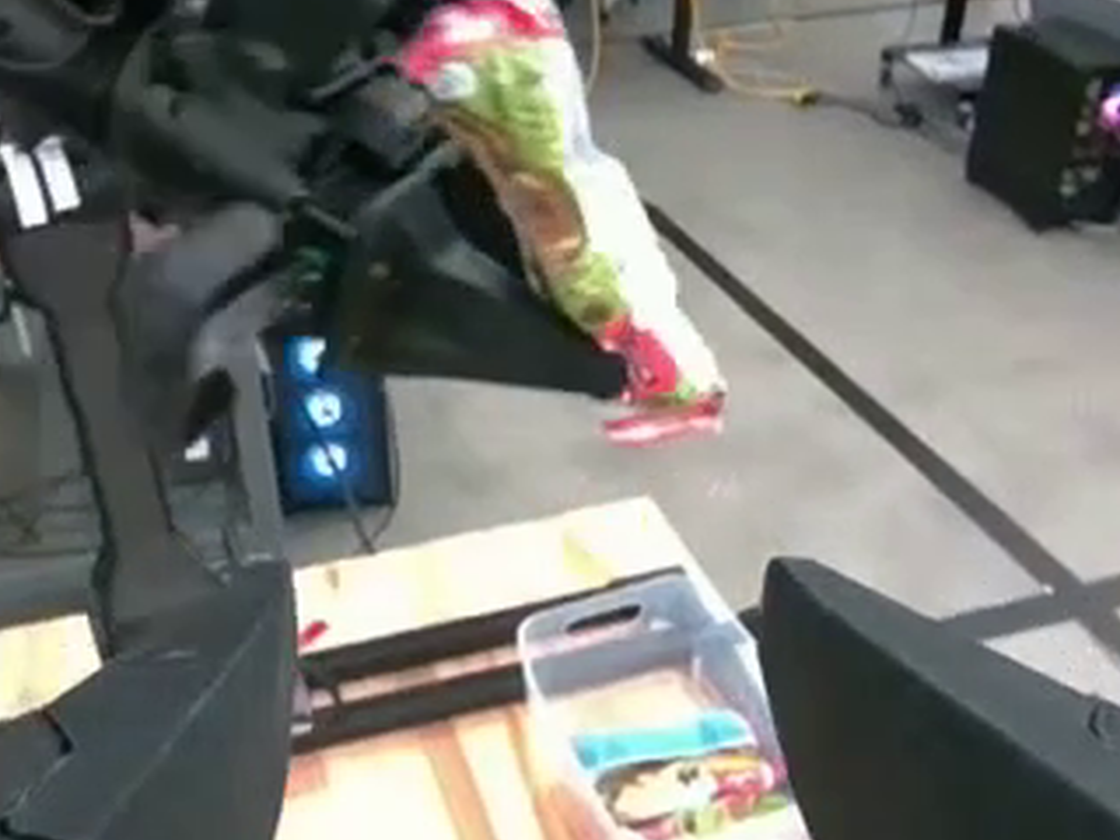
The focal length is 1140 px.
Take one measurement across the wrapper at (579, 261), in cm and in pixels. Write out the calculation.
True size ≈ 12.1 cm
Opposite edges: (462, 1), (660, 438)
Size in the image = √((660 - 462)² + (438 - 1)²) = 480 px
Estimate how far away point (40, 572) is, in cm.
191.6
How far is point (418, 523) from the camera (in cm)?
235.4
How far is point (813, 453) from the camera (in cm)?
249.0
